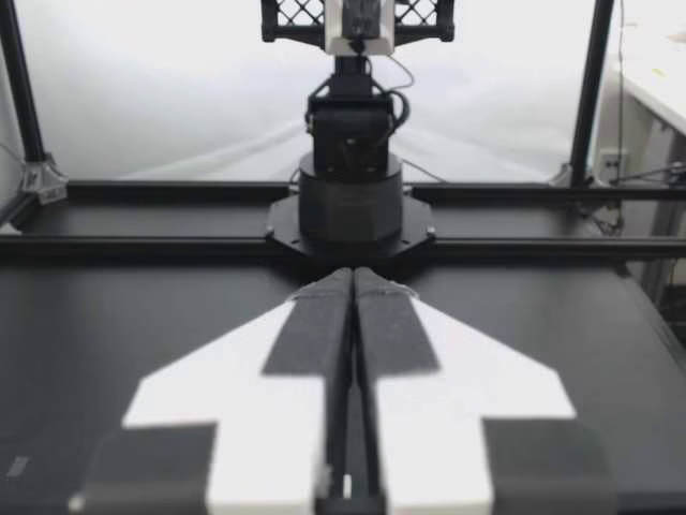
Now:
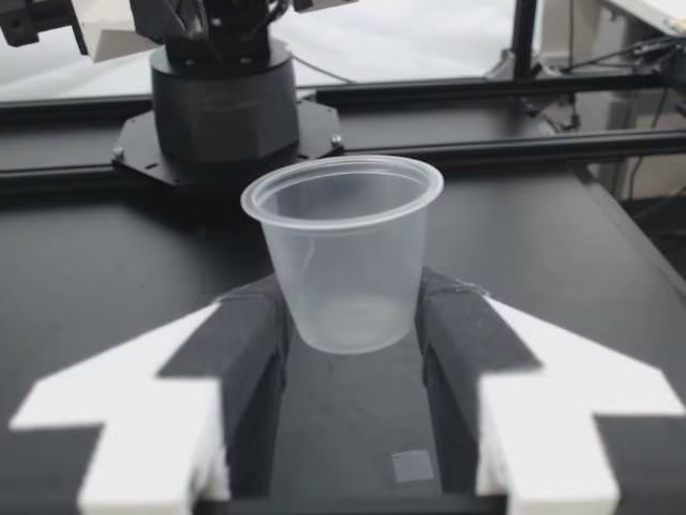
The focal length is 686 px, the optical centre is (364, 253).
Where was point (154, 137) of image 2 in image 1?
[296, 220]
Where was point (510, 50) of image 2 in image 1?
[569, 164]
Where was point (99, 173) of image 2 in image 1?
[254, 243]
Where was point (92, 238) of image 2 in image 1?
[254, 292]
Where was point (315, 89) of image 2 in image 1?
[414, 186]
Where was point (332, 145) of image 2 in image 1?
[427, 234]
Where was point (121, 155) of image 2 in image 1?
[272, 231]
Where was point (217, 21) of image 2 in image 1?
[350, 141]
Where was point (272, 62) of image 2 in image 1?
[389, 172]
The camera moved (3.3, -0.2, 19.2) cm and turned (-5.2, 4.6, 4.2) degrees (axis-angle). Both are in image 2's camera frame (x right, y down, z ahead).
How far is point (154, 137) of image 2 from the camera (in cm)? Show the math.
Match in image 1: (296, 220)
Lens distortion: small
Corrected for the turn = (296, 220) rotated by (5.2, -4.6, -4.2) degrees = (234, 164)
Disparity in x = 234 - 154 = 80 px
Pixels from centre = 234 - 364 = -130 px
Depth = (focal length * move right - pixels from centre * move ahead) / disparity = (686 * 3.3 - (-130) * 19.2) / 80 = (2263.8 - (-2496)) / 80 = 4759.8 / 80 = 59.5 cm
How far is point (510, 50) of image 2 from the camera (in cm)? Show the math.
Match in image 1: (569, 164)
Lens distortion: small
Corrected for the turn = (569, 164) rotated by (5.2, -4.6, -4.2) degrees = (504, 89)
Disparity in y = 89 - 50 = 39 px
Pixels from centre = 89 - 253 = -164 px
Depth = (focal length * move down - pixels from centre * move ahead) / disparity = (686 * (-0.2) - (-164) * 19.2) / 39 = (-137.2 - (-3148.8)) / 39 = 3011.6 / 39 = 77.2 cm
